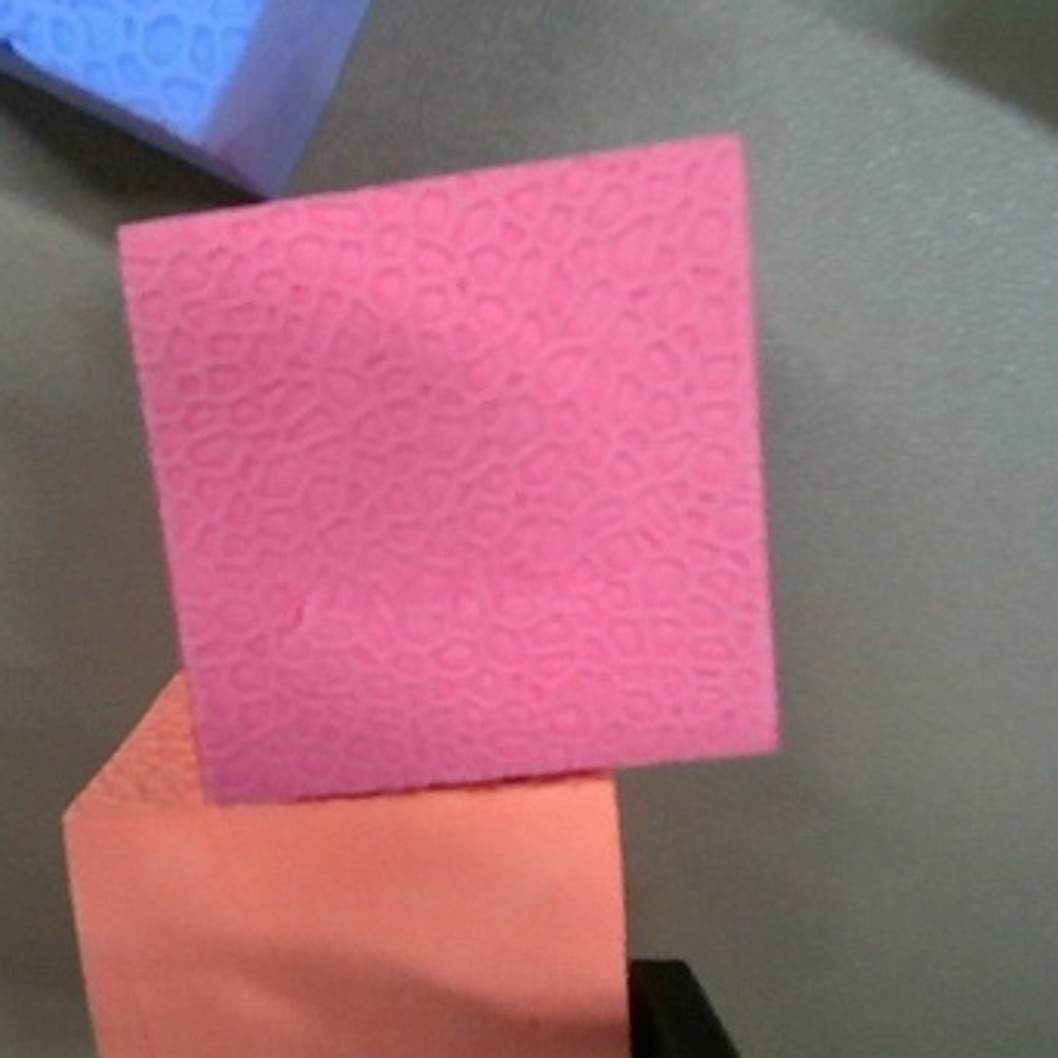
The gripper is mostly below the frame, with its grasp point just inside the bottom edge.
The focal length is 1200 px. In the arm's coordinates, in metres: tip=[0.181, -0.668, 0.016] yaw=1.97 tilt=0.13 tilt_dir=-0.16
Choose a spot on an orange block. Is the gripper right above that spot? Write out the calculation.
Orange block: at (350, 1037)
Going straight down, the gripper lands at: (289, 1023)
Error right in the image ≈ 0.011 m
Error up in the image ≈ 0.019 m
Image right, in the arm's axes = (cos(yaw), sin(yaw)) = (cos(1.97), sin(1.97)) = (-0.389, 0.921)
Image up, in the arm's axes = (-sin(yaw), cos(yaw)) = (-0.921, -0.389)
Move = error right × image right + error up × image up = 0.011 × (-0.389, 0.921) + 0.019 × (-0.921, -0.389) = (-0.022, 0.003) m
New position = tip + move = (0.181, -0.668) + (-0.022, 0.003) = (0.159, -0.665) m
Distance to move = √((-0.022)² + 0.003²) = 0.022 m
Lined up (within 0.02 m)? 0.022 ≥ 0.02, so no
